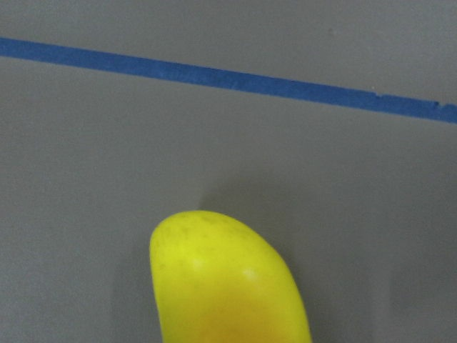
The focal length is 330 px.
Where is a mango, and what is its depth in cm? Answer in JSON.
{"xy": [226, 287], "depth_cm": 13.6}
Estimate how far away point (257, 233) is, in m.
0.174
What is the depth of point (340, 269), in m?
0.172
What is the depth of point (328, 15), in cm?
17.1
